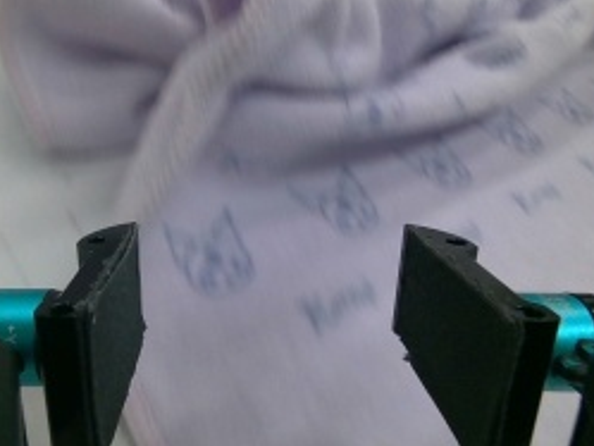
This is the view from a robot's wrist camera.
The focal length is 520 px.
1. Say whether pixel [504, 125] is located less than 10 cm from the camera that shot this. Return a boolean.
False
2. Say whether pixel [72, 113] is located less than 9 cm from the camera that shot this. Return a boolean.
False
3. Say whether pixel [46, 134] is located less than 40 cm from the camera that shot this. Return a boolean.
True
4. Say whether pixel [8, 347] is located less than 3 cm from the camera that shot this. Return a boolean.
False
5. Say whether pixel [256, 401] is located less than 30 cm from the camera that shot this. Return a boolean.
True
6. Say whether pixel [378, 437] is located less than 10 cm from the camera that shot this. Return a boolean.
False
